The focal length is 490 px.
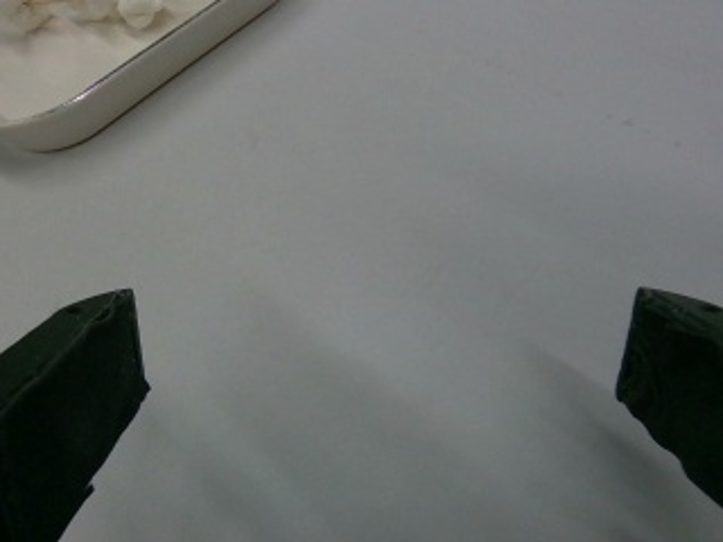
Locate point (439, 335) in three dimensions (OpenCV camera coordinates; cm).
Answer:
(1.9, 1.6, 12.0)

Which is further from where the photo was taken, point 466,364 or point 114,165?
point 114,165

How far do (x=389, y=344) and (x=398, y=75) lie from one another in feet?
0.34

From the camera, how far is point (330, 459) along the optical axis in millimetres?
106

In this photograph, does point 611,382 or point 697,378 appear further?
point 611,382

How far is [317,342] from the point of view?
0.12 m

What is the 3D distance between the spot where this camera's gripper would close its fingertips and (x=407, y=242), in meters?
0.03

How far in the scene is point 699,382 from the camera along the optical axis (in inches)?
2.92

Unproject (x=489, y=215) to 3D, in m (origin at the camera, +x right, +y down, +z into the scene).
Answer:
(0.035, -0.015, 0.138)

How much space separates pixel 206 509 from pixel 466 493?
55 millimetres

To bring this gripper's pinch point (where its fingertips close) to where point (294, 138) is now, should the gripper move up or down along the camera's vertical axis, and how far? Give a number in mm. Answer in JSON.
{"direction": "up", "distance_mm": 52}

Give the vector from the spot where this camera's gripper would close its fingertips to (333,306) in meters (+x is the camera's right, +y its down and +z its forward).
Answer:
(-0.010, 0.001, 0.014)

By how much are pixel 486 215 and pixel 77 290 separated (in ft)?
0.39

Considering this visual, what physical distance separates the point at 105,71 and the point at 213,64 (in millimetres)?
44

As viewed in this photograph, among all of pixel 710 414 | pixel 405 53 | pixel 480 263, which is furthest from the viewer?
pixel 405 53

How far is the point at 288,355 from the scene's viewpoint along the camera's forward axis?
0.393ft

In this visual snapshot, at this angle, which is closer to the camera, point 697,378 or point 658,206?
point 697,378

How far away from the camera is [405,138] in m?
0.16

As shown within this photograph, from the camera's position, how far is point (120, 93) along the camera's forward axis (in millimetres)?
165

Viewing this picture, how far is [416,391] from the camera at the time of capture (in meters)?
0.11

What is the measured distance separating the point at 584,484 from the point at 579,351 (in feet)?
0.10

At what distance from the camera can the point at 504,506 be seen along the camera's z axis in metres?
0.10

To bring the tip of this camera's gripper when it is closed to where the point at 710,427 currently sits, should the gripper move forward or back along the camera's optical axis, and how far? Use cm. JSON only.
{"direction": "back", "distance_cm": 3.9}

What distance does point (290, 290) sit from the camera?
0.13 m

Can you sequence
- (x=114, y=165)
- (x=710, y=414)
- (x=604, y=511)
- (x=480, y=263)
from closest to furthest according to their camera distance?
(x=710, y=414) → (x=604, y=511) → (x=480, y=263) → (x=114, y=165)

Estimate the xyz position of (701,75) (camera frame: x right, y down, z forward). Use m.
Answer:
(0.108, -0.063, 0.163)

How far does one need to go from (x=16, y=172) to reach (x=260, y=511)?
14.4 centimetres
